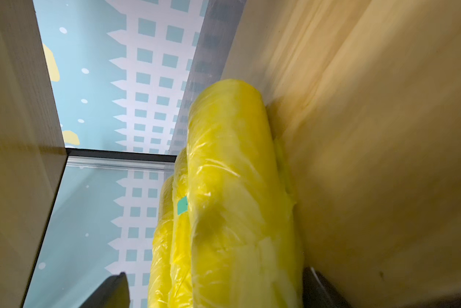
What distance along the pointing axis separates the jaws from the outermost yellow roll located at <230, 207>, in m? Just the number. 0.011
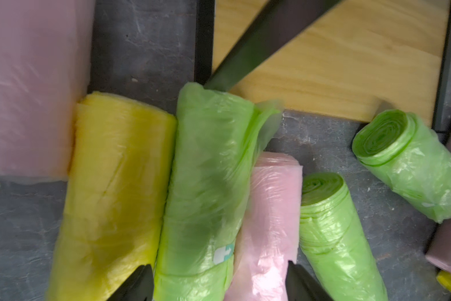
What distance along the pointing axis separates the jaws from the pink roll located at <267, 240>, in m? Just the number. 0.037
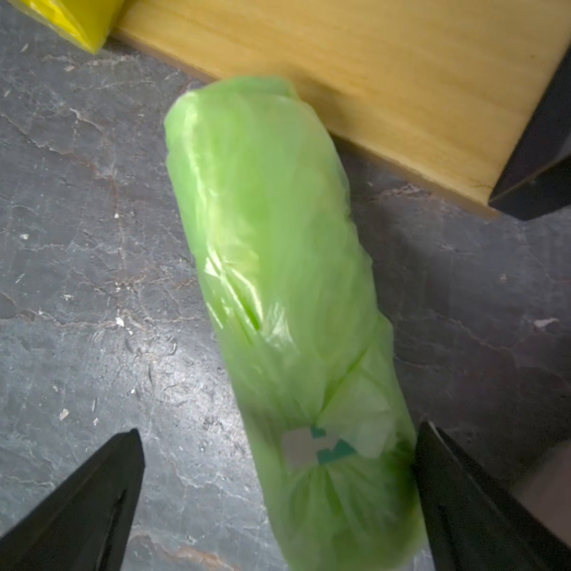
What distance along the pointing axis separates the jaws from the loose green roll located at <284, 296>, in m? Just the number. 0.013
